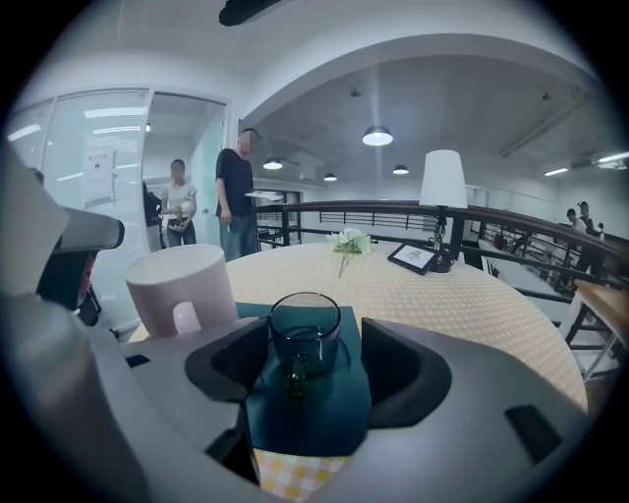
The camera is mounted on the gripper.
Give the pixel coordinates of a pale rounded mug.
(181, 286)

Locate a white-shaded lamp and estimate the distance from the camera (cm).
(443, 181), 33.2 cm

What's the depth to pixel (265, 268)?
Approximately 46.2 cm.

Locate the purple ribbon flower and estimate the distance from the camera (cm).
The camera can't see the purple ribbon flower from here.

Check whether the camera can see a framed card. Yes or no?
yes

